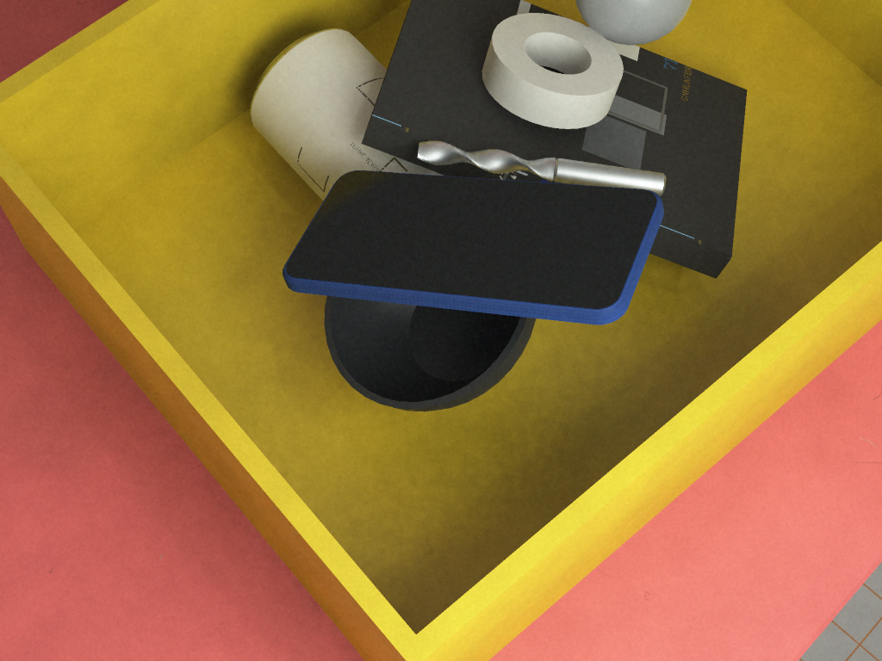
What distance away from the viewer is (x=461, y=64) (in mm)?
664

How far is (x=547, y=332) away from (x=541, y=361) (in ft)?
0.05

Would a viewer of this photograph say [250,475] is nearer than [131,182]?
Yes

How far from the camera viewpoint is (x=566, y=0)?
0.76 m

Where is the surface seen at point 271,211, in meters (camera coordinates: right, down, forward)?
(-0.084, -0.059, 0.708)

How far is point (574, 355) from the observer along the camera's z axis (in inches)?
26.65

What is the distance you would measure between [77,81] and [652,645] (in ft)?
1.15

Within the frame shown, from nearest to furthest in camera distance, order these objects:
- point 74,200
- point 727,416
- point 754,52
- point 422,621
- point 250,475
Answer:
point 250,475, point 727,416, point 422,621, point 74,200, point 754,52

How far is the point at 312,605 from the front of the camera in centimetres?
63.0

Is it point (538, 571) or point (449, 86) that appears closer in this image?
point (538, 571)

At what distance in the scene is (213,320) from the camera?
683 millimetres

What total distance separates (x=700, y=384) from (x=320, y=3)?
26.4 cm

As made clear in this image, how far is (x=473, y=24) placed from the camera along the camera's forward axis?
2.241 feet

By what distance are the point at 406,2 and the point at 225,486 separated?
0.28m

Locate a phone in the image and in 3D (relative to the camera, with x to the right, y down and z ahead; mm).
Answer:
(479, 245), at (15, -34, 569)

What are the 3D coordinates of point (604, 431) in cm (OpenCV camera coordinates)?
(7.6, 4.7, 66.1)

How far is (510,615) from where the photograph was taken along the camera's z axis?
1.858 ft

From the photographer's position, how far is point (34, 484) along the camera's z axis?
652mm
